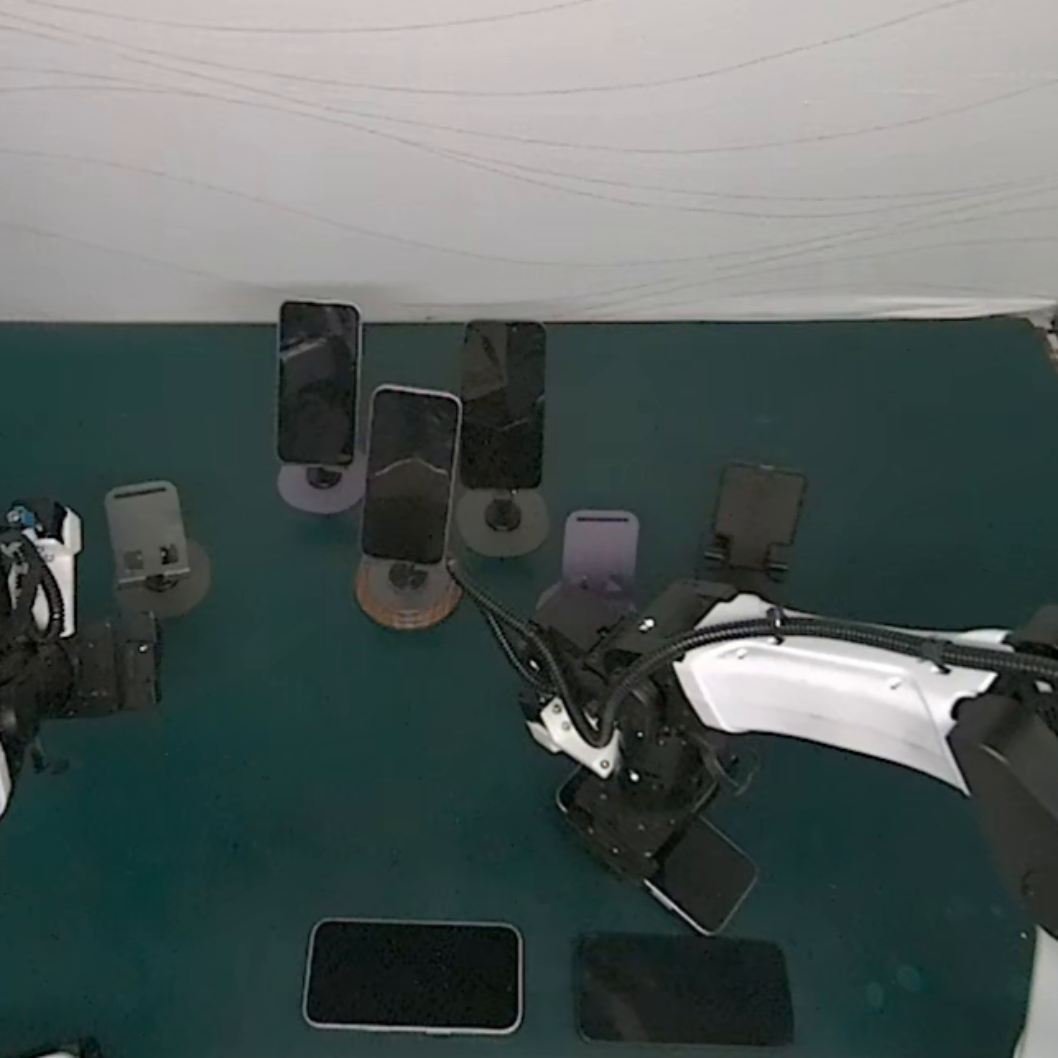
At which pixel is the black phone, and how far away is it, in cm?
(634, 984), 82.3 cm
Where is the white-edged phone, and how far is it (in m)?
(385, 974), 0.825 m
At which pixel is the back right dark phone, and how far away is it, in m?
(504, 374), 1.008 m
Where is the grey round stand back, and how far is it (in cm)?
(496, 524), 109.6 cm
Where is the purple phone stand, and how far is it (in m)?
(598, 543), 0.956 m
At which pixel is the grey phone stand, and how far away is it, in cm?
(160, 571), 99.5 cm
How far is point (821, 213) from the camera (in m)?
1.20
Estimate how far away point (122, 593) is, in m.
1.03
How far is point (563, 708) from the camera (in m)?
0.77
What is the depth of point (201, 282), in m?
1.23
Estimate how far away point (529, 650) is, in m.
0.78
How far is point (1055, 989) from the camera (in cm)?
58.7
